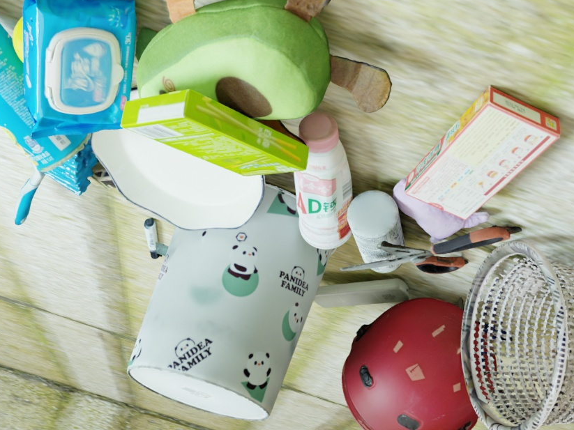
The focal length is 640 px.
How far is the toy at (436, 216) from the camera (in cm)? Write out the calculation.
Edges: (396, 184), (485, 221)
Actual size across the line of sight ≈ 11.1 cm
Apparent size = √((485 − 396)² + (221 − 184)²) = 96 px
Distance = focal length × actual size / apparent size = 640 × 11.1 / 96 = 74.0 cm
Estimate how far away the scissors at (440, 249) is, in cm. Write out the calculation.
Edges: (341, 269), (520, 228)
Actual size across the line of sight ≈ 22.1 cm
Apparent size = √((520 − 341)² + (269 − 228)²) = 184 px
Distance = focal length × actual size / apparent size = 640 × 22.1 / 184 = 76.9 cm
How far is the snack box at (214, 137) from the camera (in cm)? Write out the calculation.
Edges: (131, 100), (305, 169)
Actual size across the line of sight ≈ 17.0 cm
Apparent size = √((305 − 131)² + (169 − 100)²) = 187 px
Distance = focal length × actual size / apparent size = 640 × 17.0 / 187 = 58.2 cm
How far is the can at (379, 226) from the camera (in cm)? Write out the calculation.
Edges: (368, 190), (382, 260)
Actual size across the line of sight ≈ 8.6 cm
Apparent size = √((382 − 368)² + (260 − 190)²) = 71 px
Distance = focal length × actual size / apparent size = 640 × 8.6 / 71 = 77.5 cm
